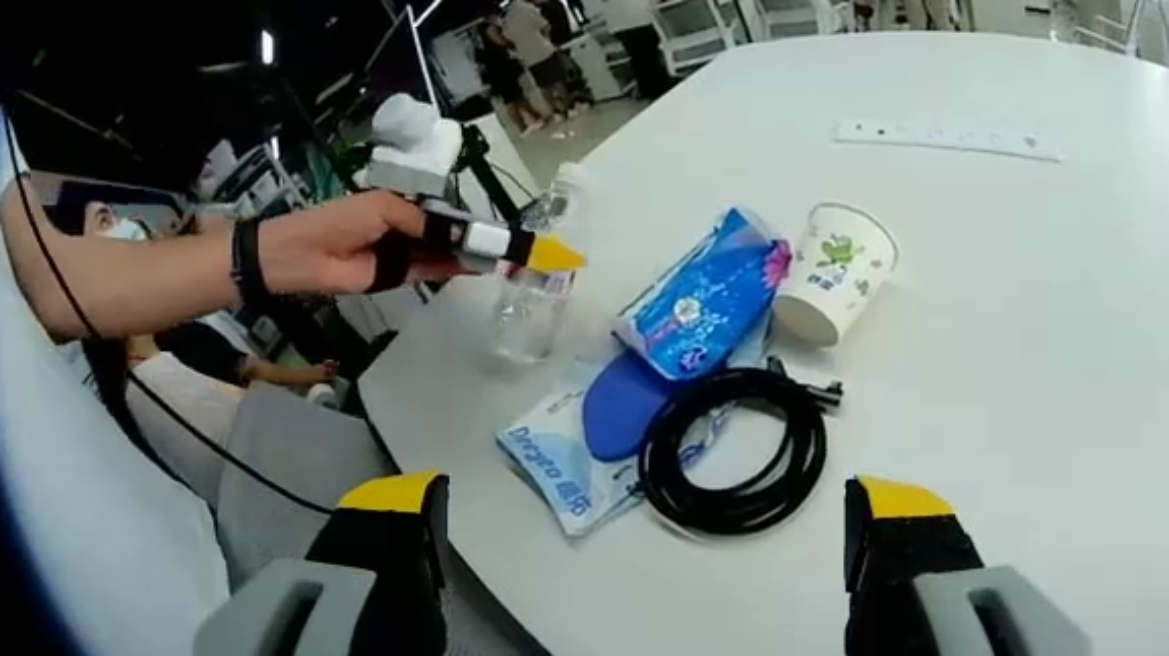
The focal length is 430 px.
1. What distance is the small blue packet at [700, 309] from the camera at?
Around 30.9 cm.
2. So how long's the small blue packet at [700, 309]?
Around 13.4 cm.
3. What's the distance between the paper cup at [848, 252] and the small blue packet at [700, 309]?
Around 11.3 cm.
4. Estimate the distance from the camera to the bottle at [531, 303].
Around 34.4 cm.
